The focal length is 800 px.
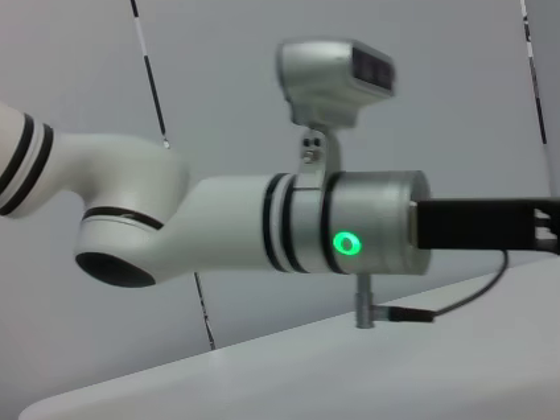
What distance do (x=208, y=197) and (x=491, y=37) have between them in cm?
49.0

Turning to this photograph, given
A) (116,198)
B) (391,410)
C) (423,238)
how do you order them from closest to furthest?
1. (423,238)
2. (116,198)
3. (391,410)

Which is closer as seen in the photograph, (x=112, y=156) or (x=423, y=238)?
(x=423, y=238)

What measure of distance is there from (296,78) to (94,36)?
1.383 ft

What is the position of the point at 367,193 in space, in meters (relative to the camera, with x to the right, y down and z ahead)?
(0.048, -0.009, 0.433)

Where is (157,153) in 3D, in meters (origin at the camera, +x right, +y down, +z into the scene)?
(-0.082, -0.038, 0.539)

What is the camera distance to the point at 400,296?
2.878 ft

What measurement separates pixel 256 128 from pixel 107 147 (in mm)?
315

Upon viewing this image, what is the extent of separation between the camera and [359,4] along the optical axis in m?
0.827

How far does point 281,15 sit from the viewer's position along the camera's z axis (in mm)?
817

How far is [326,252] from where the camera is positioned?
17.49 inches

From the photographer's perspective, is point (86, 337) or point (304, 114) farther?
point (86, 337)

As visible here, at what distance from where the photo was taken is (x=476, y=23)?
0.846 metres

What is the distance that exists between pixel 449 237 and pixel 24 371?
553 mm

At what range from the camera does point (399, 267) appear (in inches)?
16.96

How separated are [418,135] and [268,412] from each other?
358 mm

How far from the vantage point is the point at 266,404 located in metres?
0.660

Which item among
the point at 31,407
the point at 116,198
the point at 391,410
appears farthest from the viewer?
the point at 31,407

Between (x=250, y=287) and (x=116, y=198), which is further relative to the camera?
(x=250, y=287)

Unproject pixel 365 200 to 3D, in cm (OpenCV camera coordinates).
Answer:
(4.6, -0.5, 43.2)

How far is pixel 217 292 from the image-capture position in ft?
2.777

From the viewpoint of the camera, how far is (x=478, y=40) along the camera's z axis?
2.786 feet

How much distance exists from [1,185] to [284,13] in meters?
0.406
